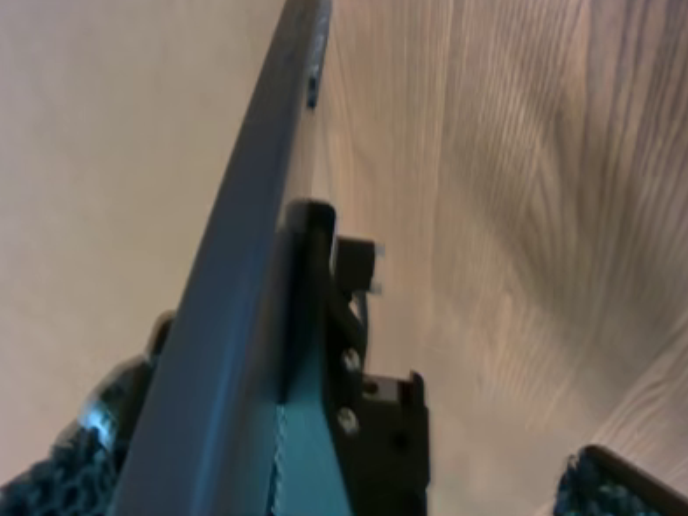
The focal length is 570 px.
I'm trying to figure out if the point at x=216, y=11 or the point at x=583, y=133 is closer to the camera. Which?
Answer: point at x=583, y=133
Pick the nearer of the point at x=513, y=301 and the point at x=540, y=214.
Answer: point at x=540, y=214
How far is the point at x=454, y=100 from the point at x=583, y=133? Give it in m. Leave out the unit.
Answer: 0.109
